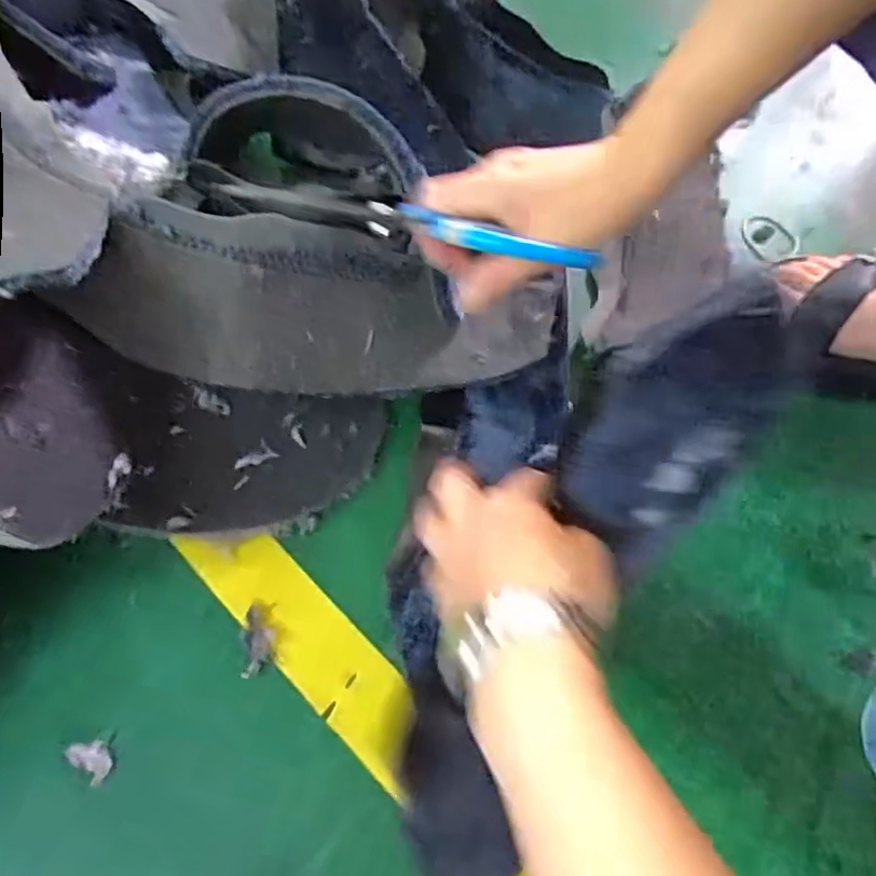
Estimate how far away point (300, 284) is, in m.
0.425
